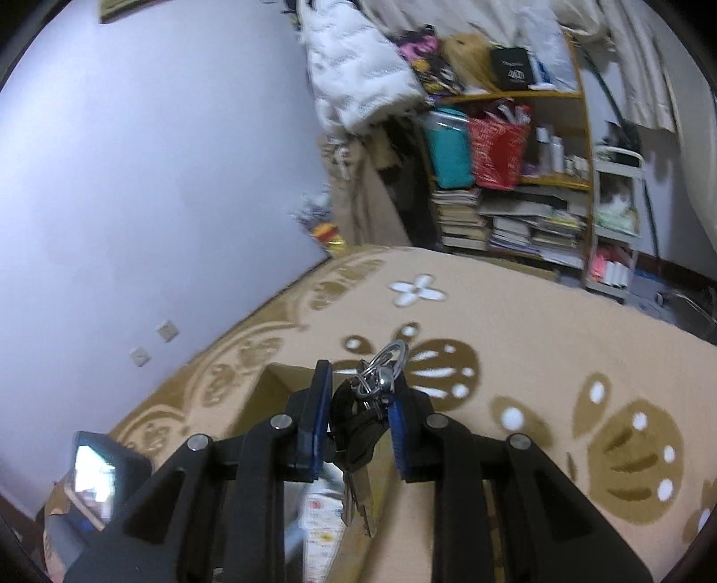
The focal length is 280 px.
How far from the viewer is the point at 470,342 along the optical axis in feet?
1.183

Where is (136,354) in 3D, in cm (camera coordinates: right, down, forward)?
(-105.2, 27.4, 99.5)

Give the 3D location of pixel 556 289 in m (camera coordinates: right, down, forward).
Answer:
(0.339, -0.015, 0.380)

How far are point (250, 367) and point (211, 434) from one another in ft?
0.478

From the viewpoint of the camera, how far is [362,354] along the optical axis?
1.324 ft

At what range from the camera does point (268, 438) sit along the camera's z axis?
67mm

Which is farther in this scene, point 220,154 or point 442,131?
point 220,154

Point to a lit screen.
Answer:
(99, 476)

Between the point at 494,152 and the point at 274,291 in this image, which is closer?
the point at 494,152

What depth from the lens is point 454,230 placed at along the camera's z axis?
1.142 m

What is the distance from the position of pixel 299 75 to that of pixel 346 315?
1.403 metres

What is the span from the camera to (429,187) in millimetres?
1133

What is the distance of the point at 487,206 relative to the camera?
99.9cm

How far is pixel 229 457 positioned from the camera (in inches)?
2.52

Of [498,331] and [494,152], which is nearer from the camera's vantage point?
[498,331]

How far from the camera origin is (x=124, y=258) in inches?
34.94

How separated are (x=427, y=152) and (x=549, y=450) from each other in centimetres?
108.1

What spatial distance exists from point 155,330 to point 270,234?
0.747m
